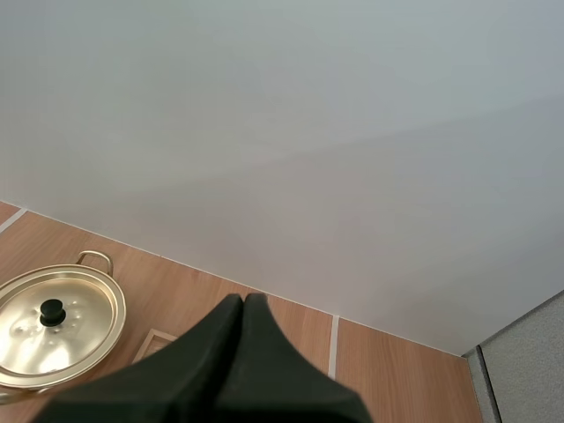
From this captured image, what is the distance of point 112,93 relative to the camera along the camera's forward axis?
42.6cm

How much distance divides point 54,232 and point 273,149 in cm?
45.2

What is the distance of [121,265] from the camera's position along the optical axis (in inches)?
23.54

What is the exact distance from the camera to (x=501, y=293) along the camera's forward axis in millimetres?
516

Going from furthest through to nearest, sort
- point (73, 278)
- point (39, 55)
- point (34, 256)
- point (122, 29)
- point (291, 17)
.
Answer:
1. point (34, 256)
2. point (73, 278)
3. point (39, 55)
4. point (122, 29)
5. point (291, 17)

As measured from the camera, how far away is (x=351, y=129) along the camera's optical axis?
39.1 cm

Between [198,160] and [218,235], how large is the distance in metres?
0.145

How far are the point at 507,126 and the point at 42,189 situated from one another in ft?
2.251

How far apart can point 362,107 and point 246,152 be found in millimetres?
157

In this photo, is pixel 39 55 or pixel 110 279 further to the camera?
pixel 110 279

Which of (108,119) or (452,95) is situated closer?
(452,95)

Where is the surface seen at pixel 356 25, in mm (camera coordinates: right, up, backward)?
(68, 179, -321)

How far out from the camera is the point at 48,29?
1.268ft

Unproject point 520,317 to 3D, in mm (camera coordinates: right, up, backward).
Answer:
(383, -167, -548)

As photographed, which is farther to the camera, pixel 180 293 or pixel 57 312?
pixel 180 293

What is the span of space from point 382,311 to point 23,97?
2.105 feet

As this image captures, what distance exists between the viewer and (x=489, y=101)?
0.342 meters

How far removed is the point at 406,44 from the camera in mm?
323

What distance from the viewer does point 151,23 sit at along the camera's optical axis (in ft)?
1.174

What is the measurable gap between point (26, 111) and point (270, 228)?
0.382 m

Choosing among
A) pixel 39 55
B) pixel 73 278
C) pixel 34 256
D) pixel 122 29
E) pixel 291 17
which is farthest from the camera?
pixel 34 256

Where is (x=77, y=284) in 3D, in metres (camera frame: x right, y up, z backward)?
(-0.291, -0.097, -0.476)

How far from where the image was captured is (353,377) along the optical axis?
1.847 feet
